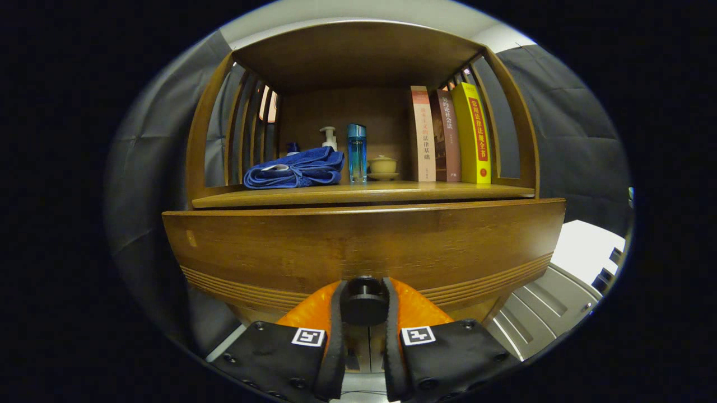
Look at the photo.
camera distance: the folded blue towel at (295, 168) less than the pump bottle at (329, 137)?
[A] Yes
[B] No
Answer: [A] Yes
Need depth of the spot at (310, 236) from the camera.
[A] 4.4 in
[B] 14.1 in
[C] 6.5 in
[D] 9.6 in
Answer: [C] 6.5 in
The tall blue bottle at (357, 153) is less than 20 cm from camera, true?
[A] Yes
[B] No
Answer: [B] No
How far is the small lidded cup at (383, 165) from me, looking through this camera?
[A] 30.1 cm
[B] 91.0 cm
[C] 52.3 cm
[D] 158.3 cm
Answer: [C] 52.3 cm
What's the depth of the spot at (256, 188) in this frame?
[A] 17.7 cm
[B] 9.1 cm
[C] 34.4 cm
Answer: [C] 34.4 cm
